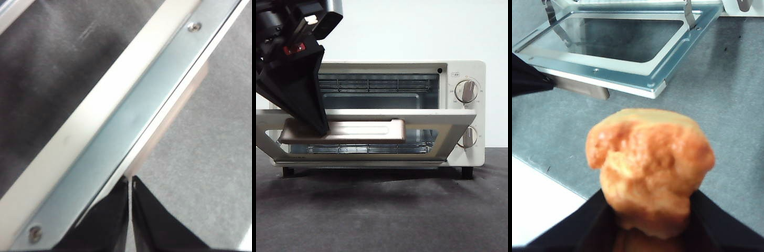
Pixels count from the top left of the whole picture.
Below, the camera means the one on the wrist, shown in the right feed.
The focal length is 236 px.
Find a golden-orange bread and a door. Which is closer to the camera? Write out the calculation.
Golden-orange bread: pixel (651, 163), depth ~ 8.0 cm
Door: pixel (654, 79), depth ~ 21.3 cm
Comparison: 8.0 < 21.3
Answer: golden-orange bread
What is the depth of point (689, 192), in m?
0.09
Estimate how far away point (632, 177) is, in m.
0.08
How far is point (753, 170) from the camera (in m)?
0.26
